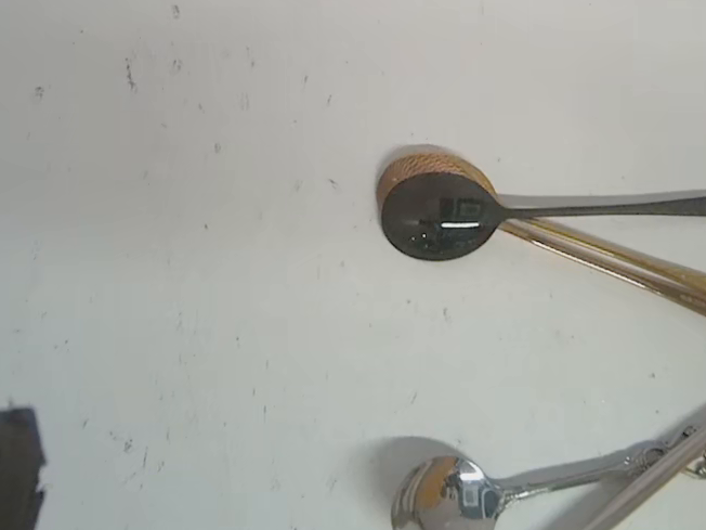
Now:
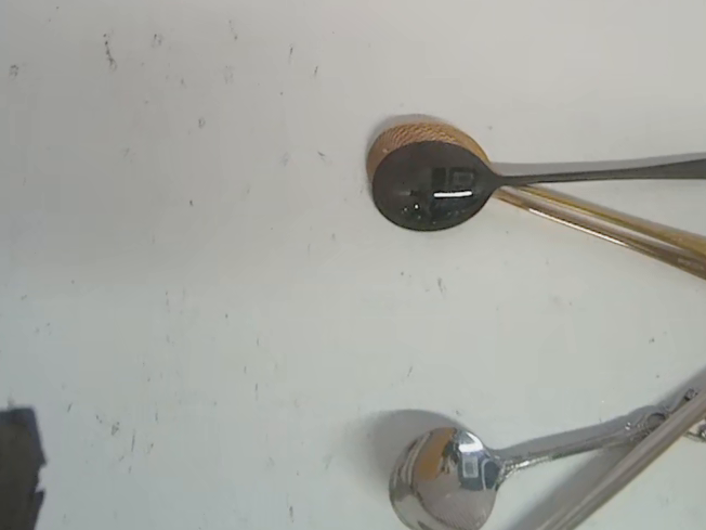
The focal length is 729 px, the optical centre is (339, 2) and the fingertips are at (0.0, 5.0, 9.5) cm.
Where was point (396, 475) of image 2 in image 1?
[398, 501]
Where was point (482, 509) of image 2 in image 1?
out of view
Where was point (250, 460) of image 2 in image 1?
[257, 480]
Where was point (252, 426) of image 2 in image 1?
[260, 447]
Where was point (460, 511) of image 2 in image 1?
out of view
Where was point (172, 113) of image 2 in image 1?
[189, 137]
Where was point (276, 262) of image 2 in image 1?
[286, 287]
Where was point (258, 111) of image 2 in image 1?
[272, 137]
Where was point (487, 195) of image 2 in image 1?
[494, 227]
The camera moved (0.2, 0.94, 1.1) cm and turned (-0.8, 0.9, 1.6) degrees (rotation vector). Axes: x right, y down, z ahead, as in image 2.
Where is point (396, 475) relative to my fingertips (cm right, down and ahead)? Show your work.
In image 1: (398, 501)
Lens distortion: small
Corrected for the turn = (398, 501) rotated by (0.8, -0.9, -1.6) degrees = (400, 484)
Parallax in y = 484 − 475 = 9 px, too small to triangulate
Depth by eye ≈ 28.2 cm
Right of the camera ≈ 2.1 cm
Down from the camera ≈ 17.1 cm
Offset = (right, down, depth) − fingertips = (2.1, 17.1, 28.2) − (0.0, 5.0, 9.5) = (2.1, 12.1, 18.7) cm
If I closed now, would that point be between the fingertips? no
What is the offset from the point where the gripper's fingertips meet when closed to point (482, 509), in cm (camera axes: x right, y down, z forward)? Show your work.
In image 1: out of view, so can't triangulate
Depth by eye ≈ 27.9 cm
Right of the camera ≈ 5.4 cm
Down from the camera ≈ 18.2 cm
Offset = (right, down, depth) − fingertips = (5.4, 18.2, 27.9) − (0.0, 5.0, 9.5) = (5.4, 13.2, 18.4) cm
If I closed now, would that point be between the fingertips? no
